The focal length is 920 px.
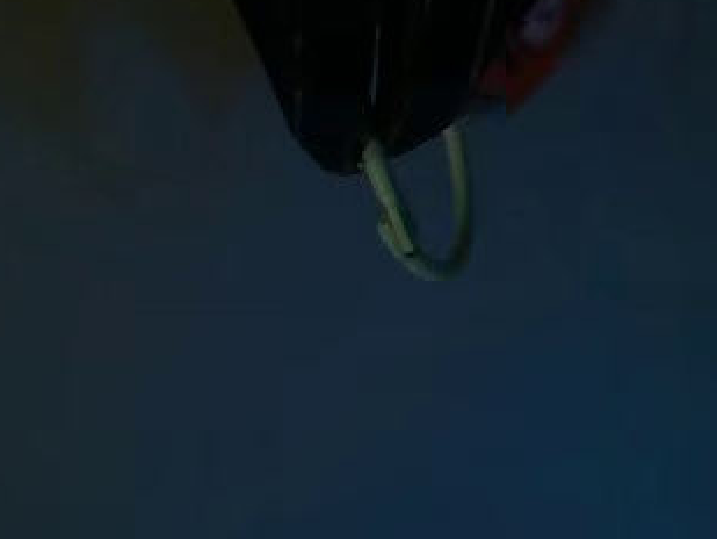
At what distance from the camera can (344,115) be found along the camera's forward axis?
91 millimetres

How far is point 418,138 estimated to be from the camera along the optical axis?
0.309ft

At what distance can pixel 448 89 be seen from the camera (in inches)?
3.43

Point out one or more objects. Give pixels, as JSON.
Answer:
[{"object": "thin metal ring", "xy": [423, 210]}]

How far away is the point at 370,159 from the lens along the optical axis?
101mm
